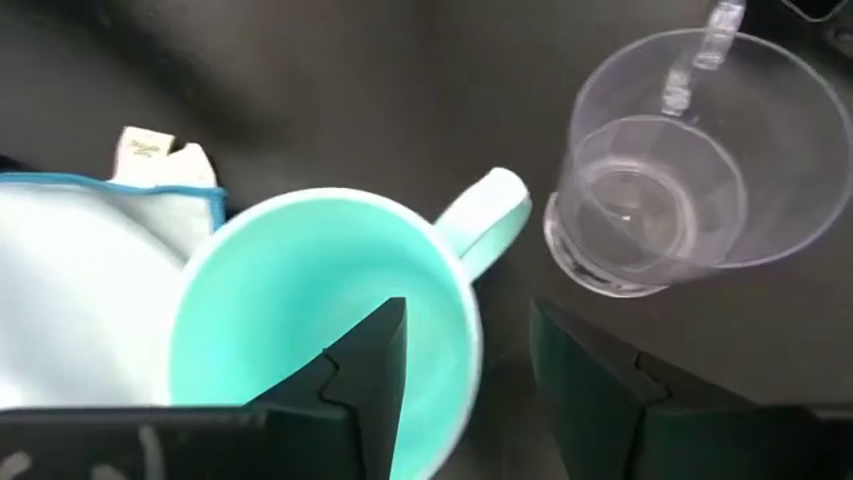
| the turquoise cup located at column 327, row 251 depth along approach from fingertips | 4 centimetres |
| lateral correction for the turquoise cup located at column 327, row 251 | left |
